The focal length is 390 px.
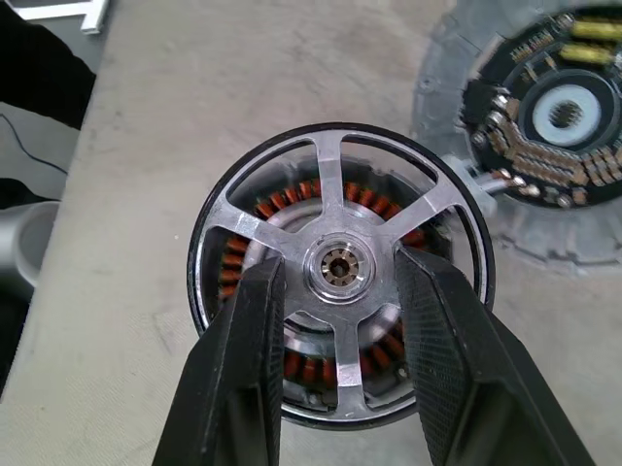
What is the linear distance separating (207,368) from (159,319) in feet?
0.350

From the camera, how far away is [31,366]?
0.155 m

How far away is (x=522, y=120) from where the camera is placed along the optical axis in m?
0.116

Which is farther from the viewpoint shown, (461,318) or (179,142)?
(179,142)

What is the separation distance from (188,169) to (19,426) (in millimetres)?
125

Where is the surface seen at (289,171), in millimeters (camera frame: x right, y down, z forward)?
(-6, -19, 120)

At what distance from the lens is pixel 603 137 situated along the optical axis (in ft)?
0.352

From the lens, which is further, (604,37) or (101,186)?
(101,186)

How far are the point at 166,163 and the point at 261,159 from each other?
9.4 cm

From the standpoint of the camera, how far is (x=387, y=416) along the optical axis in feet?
0.319

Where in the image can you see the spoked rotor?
(336, 184)

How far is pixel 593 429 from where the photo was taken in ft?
0.415

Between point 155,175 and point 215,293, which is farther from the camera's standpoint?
point 155,175

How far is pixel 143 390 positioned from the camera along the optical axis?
0.483 ft

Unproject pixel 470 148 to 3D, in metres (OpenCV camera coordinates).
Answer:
(0.054, -0.028, 0.127)

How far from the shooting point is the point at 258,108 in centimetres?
19.9

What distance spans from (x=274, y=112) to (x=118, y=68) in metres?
0.105

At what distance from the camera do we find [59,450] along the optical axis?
0.142 meters
